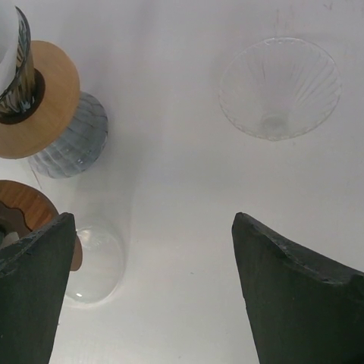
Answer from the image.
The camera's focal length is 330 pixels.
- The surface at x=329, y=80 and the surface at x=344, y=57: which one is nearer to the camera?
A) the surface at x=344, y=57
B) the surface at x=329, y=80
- B) the surface at x=329, y=80
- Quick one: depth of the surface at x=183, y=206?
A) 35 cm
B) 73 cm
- A) 35 cm
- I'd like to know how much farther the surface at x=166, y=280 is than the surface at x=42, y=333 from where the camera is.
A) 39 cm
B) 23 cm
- B) 23 cm
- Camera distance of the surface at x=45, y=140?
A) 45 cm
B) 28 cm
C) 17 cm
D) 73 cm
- B) 28 cm
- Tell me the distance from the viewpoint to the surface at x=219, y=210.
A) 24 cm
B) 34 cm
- B) 34 cm
